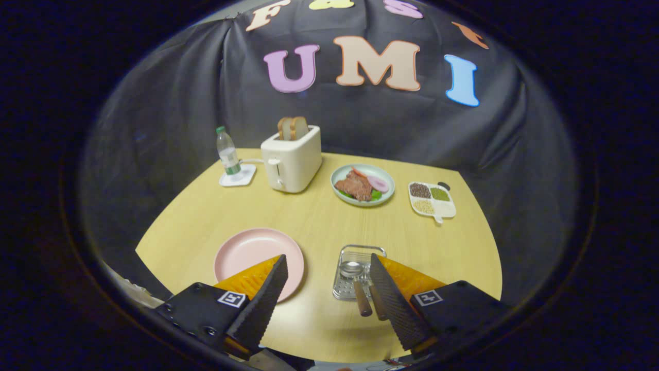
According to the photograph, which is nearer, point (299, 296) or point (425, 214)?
point (299, 296)

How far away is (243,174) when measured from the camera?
1.966 ft

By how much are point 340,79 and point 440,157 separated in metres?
0.609

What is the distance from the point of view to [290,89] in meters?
0.639

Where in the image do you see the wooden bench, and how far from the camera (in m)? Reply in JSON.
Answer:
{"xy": [318, 226], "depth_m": 0.424}

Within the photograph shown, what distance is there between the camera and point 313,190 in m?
0.539

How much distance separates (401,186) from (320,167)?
0.316 metres

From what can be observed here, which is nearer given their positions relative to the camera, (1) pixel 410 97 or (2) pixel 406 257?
(2) pixel 406 257

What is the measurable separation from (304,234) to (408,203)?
0.325 metres

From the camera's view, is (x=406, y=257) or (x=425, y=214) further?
(x=425, y=214)

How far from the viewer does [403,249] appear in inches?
14.22

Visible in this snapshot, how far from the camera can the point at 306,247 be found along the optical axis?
37.3cm

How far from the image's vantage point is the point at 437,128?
59.0 cm

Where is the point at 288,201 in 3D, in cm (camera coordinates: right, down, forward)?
(-13.8, 3.2, 49.9)

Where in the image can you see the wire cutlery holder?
(347, 257)

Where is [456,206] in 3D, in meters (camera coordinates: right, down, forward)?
(0.418, 0.057, 0.463)

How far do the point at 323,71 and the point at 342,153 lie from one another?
469 mm

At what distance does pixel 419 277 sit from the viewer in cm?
9.0

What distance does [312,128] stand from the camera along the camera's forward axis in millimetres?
573
